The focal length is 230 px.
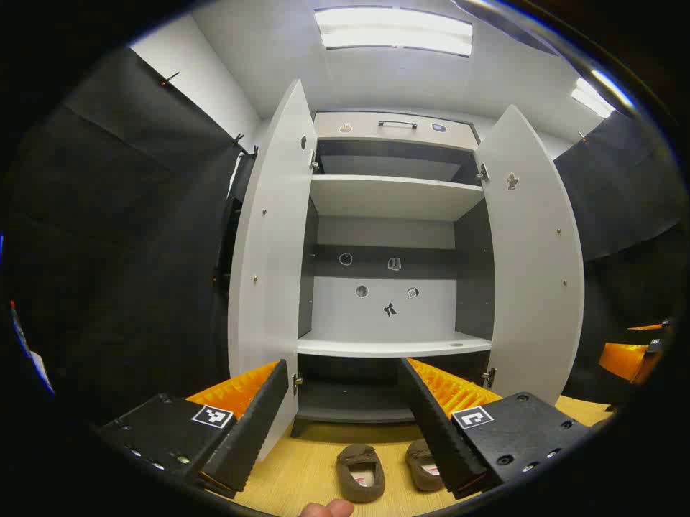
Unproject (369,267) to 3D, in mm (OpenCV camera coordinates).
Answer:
(78, 33, 743)

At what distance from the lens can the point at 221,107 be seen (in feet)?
4.195

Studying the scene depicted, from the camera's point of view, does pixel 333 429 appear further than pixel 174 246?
No

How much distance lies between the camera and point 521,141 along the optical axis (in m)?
0.317

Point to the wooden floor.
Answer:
(303, 467)

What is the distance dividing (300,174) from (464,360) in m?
0.733

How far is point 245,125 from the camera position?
1.695 m

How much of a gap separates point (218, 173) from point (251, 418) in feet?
3.789

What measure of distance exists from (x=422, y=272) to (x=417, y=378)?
2.159 feet

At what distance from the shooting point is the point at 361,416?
45.2 centimetres

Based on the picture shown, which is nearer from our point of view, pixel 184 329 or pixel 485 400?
pixel 485 400

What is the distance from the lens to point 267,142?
27.8 cm

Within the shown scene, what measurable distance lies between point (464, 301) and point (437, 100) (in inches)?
89.74

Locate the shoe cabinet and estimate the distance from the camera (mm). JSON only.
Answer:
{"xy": [389, 215], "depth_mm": 754}

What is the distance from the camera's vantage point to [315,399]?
537 mm

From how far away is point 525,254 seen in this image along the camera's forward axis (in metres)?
0.366

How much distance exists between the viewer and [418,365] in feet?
0.429

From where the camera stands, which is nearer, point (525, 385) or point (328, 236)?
point (525, 385)

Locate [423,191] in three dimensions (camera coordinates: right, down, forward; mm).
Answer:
(210, -206, 567)
